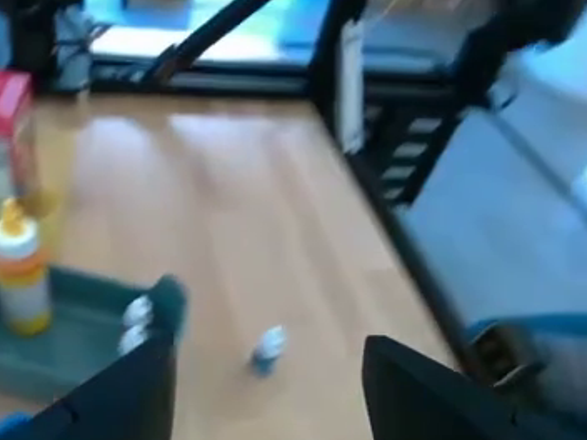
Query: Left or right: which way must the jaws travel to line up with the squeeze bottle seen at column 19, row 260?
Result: Left
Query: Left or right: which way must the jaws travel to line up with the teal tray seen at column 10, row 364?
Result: Left
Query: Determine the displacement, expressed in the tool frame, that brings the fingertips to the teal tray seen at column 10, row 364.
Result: 140 millimetres to the left, 118 millimetres down, 197 millimetres forward
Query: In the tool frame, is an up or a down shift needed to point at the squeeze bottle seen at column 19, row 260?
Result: Down
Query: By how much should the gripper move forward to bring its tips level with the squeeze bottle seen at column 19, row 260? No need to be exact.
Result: Approx. 238 millimetres
